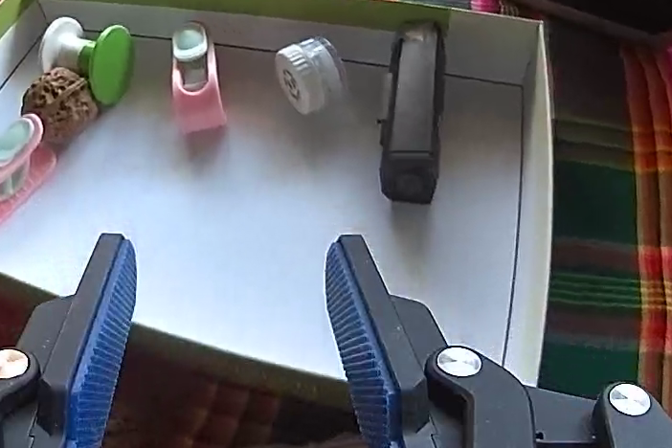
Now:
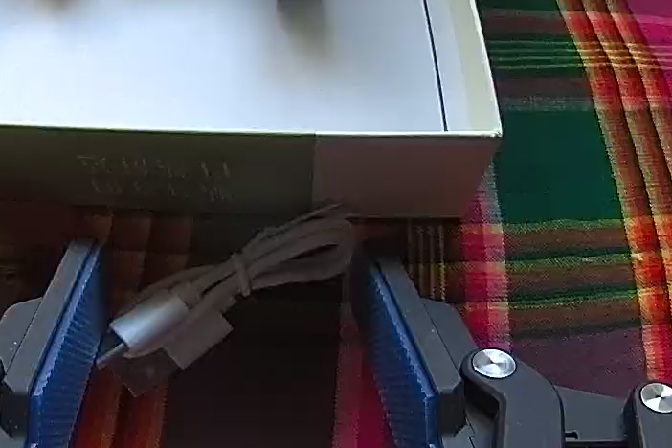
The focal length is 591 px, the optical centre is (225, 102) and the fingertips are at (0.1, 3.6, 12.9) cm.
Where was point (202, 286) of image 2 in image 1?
out of view
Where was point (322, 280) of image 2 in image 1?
out of view
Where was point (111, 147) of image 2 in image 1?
[227, 360]
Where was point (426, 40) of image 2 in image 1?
[510, 268]
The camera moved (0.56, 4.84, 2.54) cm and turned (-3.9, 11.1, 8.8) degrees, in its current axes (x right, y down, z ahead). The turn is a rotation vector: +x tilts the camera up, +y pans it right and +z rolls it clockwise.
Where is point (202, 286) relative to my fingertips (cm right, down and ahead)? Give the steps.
Match in image 1: out of view, so can't triangulate
Depth ≈ 12.0 cm
Right of the camera ≈ -0.5 cm
Down from the camera ≈ 3.9 cm
From the fingertips = (right, down, depth) - fingertips = (-0.5, 3.9, 12.0) - (0.1, 3.6, 12.9) = (-0.6, 0.3, -0.9) cm
Between the fingers? yes
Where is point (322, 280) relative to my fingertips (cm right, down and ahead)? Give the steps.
Match in image 1: out of view, so can't triangulate
Depth ≈ 12.9 cm
Right of the camera ≈ 2.2 cm
Down from the camera ≈ 4.1 cm
From the fingertips = (right, down, depth) - fingertips = (2.2, 4.1, 12.9) - (0.1, 3.6, 12.9) = (2.1, 0.5, 0.0) cm
Between the fingers? maybe
